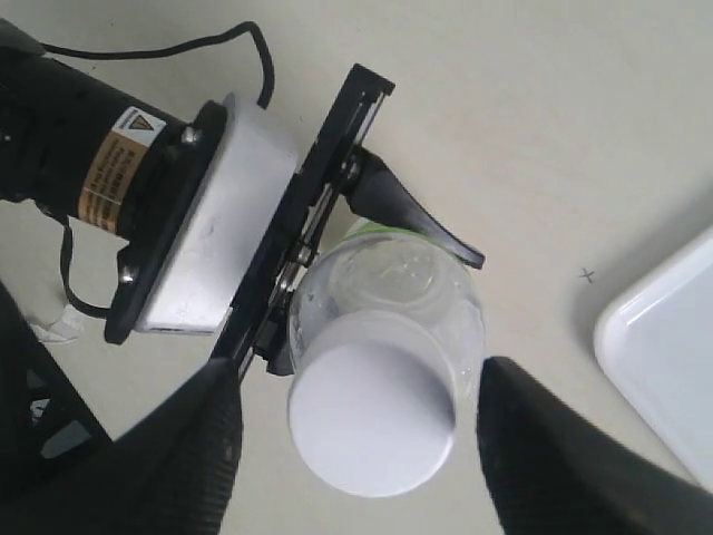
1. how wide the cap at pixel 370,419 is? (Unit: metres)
0.038 meters
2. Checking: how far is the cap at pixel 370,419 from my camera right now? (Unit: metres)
0.125 meters
